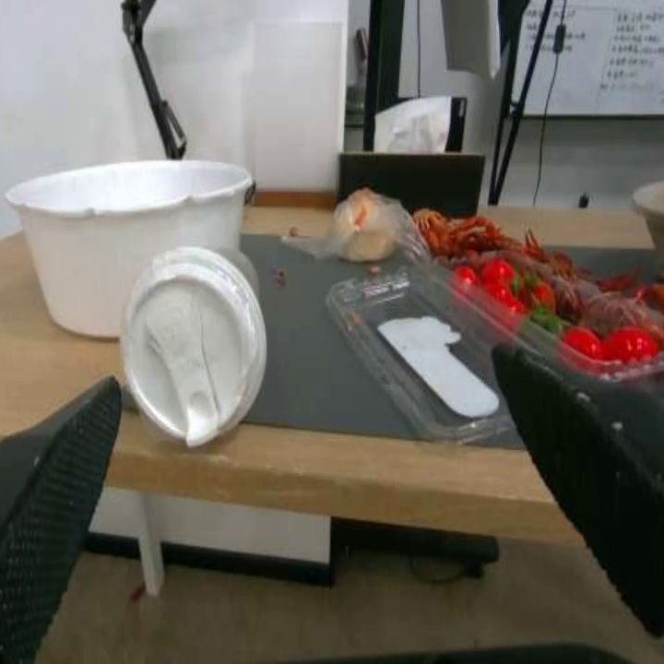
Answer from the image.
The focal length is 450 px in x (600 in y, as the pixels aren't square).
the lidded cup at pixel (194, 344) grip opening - 9 centimetres
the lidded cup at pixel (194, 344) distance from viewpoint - 26 centimetres
